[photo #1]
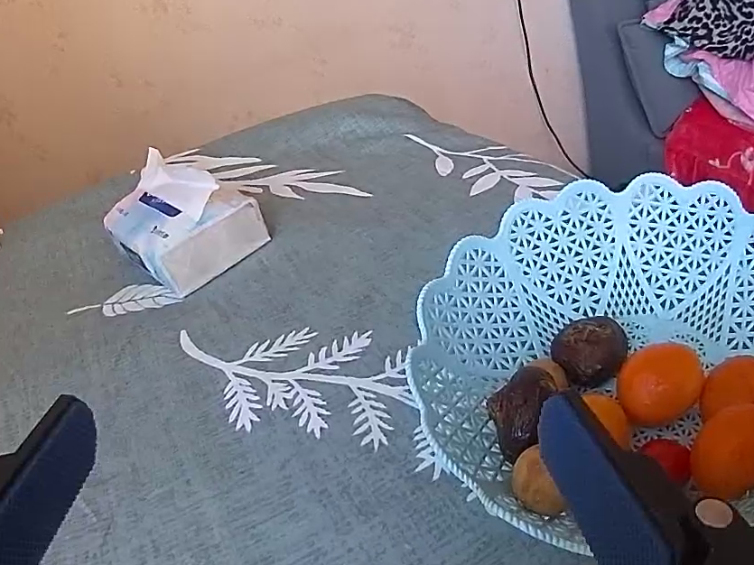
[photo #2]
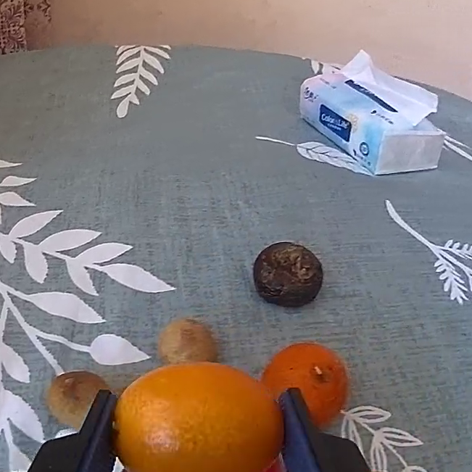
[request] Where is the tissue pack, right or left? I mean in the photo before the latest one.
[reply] left
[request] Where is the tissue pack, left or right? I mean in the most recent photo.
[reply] right
